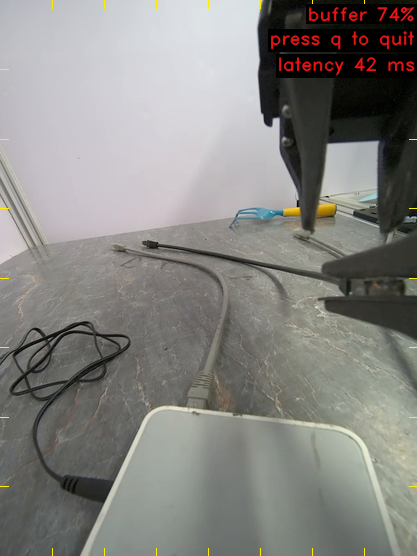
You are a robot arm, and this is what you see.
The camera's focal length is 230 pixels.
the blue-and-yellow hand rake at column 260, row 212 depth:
552 millimetres.
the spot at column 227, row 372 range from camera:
176 millimetres.
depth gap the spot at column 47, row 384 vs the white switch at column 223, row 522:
95 millimetres.
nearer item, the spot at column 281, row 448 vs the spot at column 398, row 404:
The spot at column 281, row 448.
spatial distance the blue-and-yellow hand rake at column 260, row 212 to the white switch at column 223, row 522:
537 millimetres.
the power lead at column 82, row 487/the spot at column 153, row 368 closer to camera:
The power lead at column 82, row 487.
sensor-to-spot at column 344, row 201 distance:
609 millimetres.
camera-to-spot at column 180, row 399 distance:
159 millimetres.
